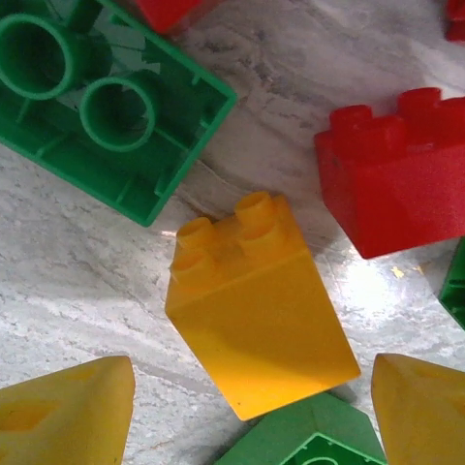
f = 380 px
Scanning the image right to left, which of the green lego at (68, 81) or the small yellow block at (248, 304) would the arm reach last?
the green lego

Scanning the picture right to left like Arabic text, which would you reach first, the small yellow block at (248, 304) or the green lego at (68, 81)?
the small yellow block

